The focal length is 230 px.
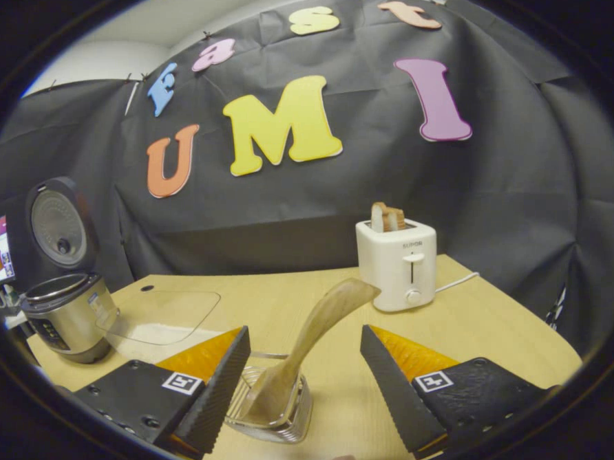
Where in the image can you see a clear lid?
(159,316)

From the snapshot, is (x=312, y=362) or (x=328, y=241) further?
(x=328, y=241)

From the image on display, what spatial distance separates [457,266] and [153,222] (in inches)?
42.38

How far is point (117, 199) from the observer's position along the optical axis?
82.8cm

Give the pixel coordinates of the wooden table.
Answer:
(482,337)

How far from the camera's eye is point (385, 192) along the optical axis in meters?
0.543

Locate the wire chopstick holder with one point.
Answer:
(276, 409)

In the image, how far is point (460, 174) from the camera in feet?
1.557

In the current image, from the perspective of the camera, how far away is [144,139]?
77.9 centimetres

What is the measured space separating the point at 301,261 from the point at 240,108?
598 millimetres

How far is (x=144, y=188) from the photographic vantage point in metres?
0.782

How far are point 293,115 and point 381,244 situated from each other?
0.471m

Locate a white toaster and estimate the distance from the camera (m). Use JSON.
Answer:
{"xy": [396, 265], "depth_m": 0.368}

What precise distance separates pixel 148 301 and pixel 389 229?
689mm

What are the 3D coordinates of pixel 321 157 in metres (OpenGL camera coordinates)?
(0.040, 0.216, -0.565)

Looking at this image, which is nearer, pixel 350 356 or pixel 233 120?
pixel 350 356

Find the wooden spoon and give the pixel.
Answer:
(321, 323)

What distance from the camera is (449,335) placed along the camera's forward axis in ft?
0.892

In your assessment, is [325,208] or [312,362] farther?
[325,208]

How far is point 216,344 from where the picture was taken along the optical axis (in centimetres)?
10.6

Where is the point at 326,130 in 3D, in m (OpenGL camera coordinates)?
(0.053, 0.298, -0.545)

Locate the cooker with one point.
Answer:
(66,313)

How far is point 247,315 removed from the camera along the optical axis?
434mm
